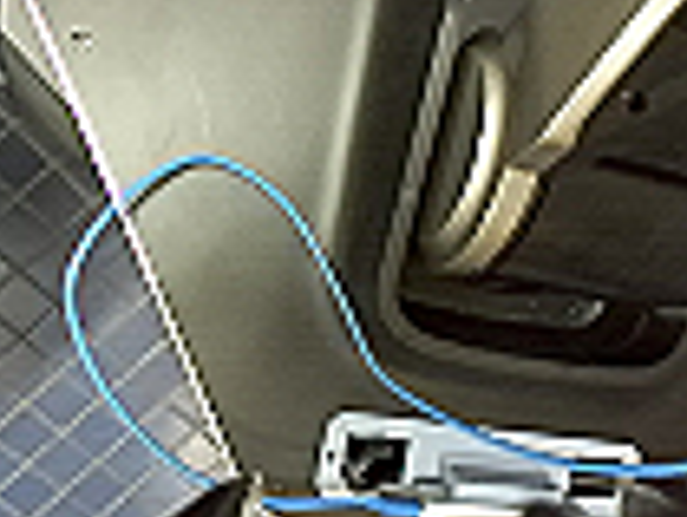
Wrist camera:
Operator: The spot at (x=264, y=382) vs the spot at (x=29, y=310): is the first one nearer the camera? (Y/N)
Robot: Y.
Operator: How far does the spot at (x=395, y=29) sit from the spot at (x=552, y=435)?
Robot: 276 millimetres.
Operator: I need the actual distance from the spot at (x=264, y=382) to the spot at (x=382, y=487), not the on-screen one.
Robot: 97 millimetres.
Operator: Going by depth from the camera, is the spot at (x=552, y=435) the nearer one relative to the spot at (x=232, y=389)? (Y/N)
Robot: N.
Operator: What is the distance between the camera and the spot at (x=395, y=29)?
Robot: 330 millimetres.
